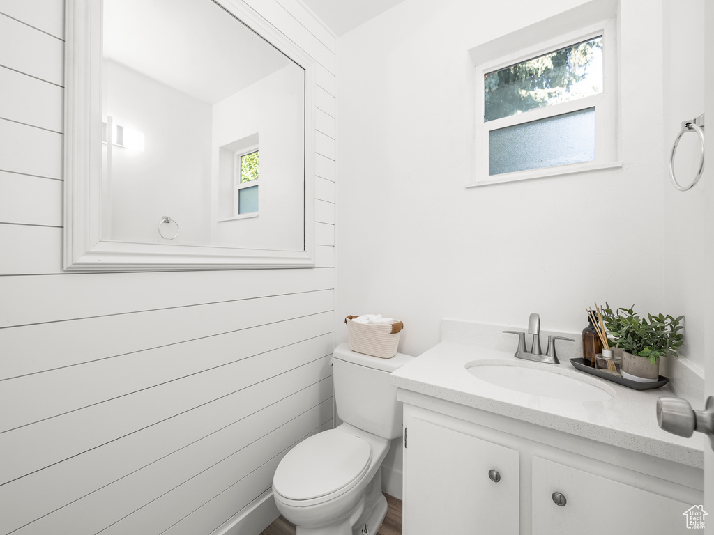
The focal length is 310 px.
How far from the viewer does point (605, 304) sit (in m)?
1.16

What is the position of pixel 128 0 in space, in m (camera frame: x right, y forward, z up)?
(-0.73, 0.98, 0.86)

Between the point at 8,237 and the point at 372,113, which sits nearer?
the point at 8,237

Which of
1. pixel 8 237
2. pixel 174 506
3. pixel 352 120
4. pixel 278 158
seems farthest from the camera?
pixel 352 120

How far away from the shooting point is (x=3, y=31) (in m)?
0.76

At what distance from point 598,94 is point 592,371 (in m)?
1.11

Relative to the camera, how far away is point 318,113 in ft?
5.85

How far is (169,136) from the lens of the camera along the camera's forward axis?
3.67 ft

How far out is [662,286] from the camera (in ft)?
3.59

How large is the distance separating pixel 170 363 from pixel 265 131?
1089 millimetres

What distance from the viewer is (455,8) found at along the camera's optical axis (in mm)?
1475

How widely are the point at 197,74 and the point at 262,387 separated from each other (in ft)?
4.44

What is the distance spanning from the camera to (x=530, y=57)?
4.61ft

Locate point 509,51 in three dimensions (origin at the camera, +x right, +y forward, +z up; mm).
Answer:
(714, 1433, 1015)

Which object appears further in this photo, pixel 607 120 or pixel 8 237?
pixel 607 120

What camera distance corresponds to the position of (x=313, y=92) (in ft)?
5.63

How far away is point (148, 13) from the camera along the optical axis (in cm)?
104

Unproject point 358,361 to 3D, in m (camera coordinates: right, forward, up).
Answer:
(0.01, 1.50, -0.46)

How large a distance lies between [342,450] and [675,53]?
1.87 m

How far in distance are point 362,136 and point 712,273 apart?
1.65m

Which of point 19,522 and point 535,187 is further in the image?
point 535,187

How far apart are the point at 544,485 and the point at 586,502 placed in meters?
0.09

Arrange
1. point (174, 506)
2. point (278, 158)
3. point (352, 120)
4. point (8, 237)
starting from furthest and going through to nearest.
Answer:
point (352, 120), point (278, 158), point (174, 506), point (8, 237)
